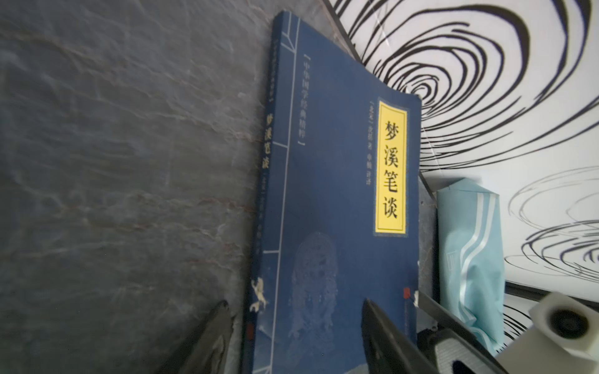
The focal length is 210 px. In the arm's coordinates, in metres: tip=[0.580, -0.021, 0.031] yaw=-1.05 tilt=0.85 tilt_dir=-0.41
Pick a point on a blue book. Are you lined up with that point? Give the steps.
Blue book: at (337, 194)
Where the gripper would land if it went straight down: (280, 301)
Error right in the image ≈ 0.042 m
Error up in the image ≈ 0.049 m
Image right, in the arm's axes = (cos(yaw), sin(yaw)) = (cos(-1.05), sin(-1.05)) = (0.498, -0.867)
Image up, in the arm's axes = (-sin(yaw), cos(yaw)) = (0.867, 0.498)
Move = error right * image right + error up * image up = 0.042 * (0.498, -0.867) + 0.049 * (0.867, 0.498) = (0.063, -0.012) m
Target = tip + move = (0.580, -0.021) + (0.063, -0.012) = (0.643, -0.033) m
Distance to move = sqrt(0.063^2 + (-0.012)^2) = 0.064 m
Lined up (within 0.02 m)? 0.064 >= 0.02, so no
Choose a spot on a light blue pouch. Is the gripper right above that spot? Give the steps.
Light blue pouch: at (469, 259)
Where the gripper would land if it went straight down: (280, 301)
Error right in the image ≈ 0.327 m
Error up in the image ≈ -0.043 m, after correcting for the viewing angle (in raw pixels, the point is above the landing spot)
Image right, in the arm's axes = (cos(yaw), sin(yaw)) = (cos(-1.05), sin(-1.05)) = (0.498, -0.867)
Image up, in the arm's axes = (-sin(yaw), cos(yaw)) = (0.867, 0.498)
Move = error right * image right + error up * image up = 0.327 * (0.498, -0.867) + (-0.043) * (0.867, 0.498) = (0.126, -0.305) m
Target = tip + move = (0.580, -0.021) + (0.126, -0.305) = (0.706, -0.326) m
Distance to move = sqrt(0.126^2 + (-0.305)^2) = 0.330 m
Lined up (within 0.02 m)? 0.330 >= 0.02, so no
